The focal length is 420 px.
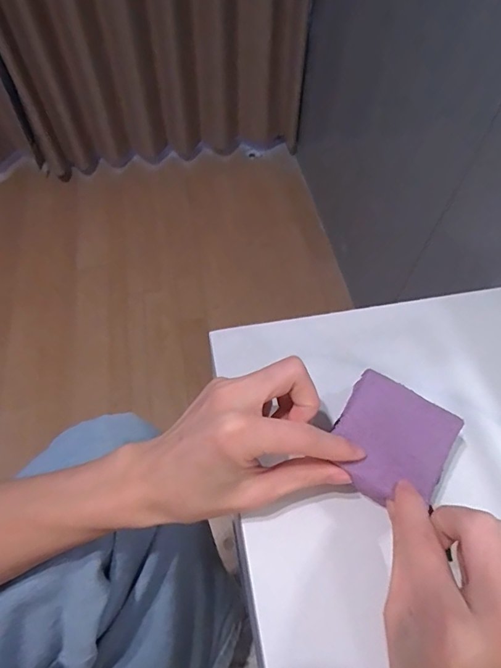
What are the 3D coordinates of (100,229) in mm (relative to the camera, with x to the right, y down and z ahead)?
(-534, -369, 1492)

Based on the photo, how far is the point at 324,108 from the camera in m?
1.49

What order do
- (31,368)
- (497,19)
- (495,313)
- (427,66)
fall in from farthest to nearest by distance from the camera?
(31,368)
(427,66)
(497,19)
(495,313)

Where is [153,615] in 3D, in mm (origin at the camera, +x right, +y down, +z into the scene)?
(-81, 238, 354)

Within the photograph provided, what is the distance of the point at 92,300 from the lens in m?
1.47

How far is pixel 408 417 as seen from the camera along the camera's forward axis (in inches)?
10.44

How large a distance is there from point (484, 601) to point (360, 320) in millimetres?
205

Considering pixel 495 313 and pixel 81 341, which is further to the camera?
pixel 81 341

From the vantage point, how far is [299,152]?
5.195 feet

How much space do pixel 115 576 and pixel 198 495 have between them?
0.13 m

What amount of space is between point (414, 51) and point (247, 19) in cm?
54.3

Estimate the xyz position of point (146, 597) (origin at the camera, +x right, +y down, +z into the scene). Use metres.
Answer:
(-0.084, 0.213, 0.340)

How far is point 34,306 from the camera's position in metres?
1.49

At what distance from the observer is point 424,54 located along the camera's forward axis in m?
1.35

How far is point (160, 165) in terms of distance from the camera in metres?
1.61

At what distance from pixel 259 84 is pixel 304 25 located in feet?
0.75

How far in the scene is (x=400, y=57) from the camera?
135.5cm

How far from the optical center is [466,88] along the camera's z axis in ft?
4.23

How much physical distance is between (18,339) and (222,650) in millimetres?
1364

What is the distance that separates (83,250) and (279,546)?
1416mm

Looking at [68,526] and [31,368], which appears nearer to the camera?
[68,526]

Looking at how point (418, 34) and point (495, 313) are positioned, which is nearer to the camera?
point (495, 313)

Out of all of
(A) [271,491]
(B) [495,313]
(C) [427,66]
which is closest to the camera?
(A) [271,491]
